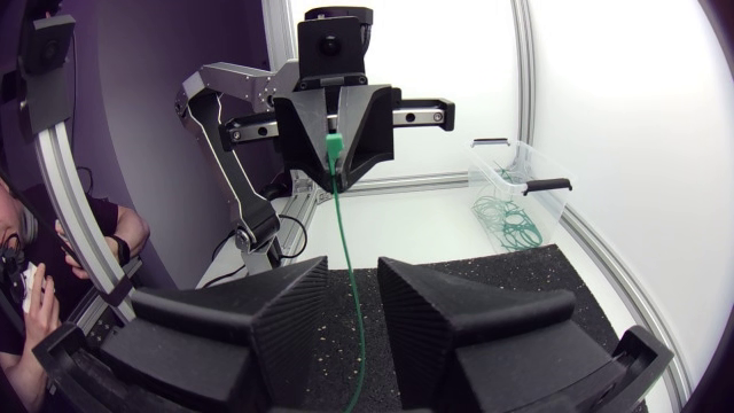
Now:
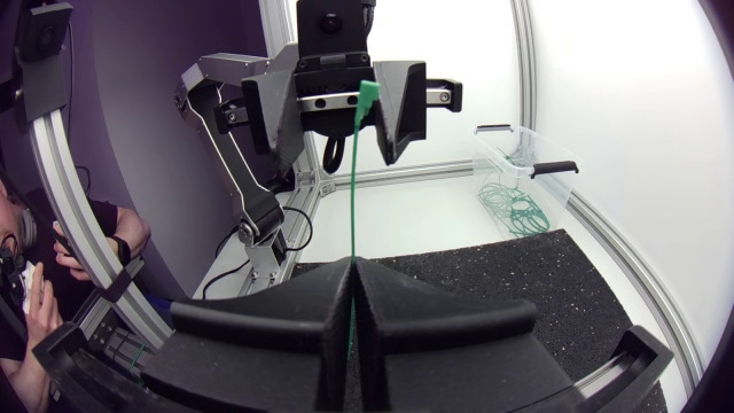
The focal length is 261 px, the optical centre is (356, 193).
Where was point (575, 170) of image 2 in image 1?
[568, 187]
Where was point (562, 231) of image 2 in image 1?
[554, 246]
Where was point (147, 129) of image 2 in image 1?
[148, 129]
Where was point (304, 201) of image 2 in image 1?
[300, 208]
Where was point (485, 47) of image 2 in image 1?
[485, 59]
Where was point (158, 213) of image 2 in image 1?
[157, 214]
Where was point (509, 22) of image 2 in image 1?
[510, 34]
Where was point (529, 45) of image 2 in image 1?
[529, 57]
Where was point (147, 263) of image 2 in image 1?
[145, 263]
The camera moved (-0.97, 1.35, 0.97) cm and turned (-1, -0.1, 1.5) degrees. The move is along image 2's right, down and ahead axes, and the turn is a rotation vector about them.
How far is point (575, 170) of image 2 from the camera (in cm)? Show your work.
Match in image 1: (568, 187)
Lens distortion: too large to triangulate
Estimated depth ≈ 35.4 cm
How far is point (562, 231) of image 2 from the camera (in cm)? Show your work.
Match in image 1: (554, 246)
Lens distortion: too large to triangulate
Estimated depth ≈ 43.4 cm
